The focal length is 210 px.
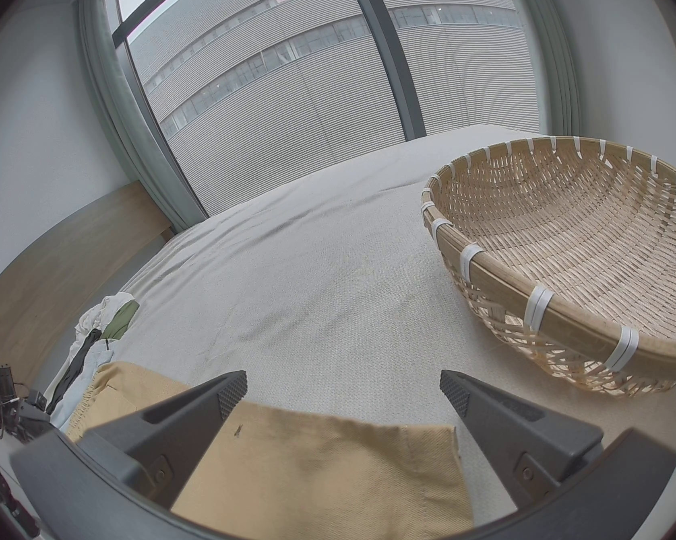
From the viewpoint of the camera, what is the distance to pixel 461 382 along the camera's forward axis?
72mm

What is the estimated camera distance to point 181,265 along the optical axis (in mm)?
542

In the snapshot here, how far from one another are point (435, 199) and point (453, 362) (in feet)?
0.415

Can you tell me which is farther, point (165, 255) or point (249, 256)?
point (165, 255)

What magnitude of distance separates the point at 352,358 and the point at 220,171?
4.422ft

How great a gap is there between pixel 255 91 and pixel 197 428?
132.6 cm

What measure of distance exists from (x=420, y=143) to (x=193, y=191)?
1.323 m

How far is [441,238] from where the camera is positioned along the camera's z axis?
10.7 cm

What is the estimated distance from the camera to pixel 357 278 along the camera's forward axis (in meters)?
0.216

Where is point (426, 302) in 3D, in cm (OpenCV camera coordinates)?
(7.1, 2.6, 15.9)

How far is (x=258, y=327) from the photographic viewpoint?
21.1 centimetres

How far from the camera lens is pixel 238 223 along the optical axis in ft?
2.063

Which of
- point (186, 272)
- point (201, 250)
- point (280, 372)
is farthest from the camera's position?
point (201, 250)

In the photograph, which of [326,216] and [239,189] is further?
[239,189]

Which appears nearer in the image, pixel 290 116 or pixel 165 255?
pixel 165 255

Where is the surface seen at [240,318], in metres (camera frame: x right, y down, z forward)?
(-0.119, 0.059, 0.236)

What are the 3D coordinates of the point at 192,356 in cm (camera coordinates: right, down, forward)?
(-17.8, 10.6, 21.2)

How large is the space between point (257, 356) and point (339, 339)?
0.081 metres

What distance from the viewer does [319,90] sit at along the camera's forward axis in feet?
2.837

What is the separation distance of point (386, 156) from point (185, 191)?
1.147 m

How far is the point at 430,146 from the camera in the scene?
0.624 m

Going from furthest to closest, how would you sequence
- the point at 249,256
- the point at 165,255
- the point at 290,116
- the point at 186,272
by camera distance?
the point at 290,116 > the point at 165,255 > the point at 186,272 > the point at 249,256

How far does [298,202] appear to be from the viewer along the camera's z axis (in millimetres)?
562
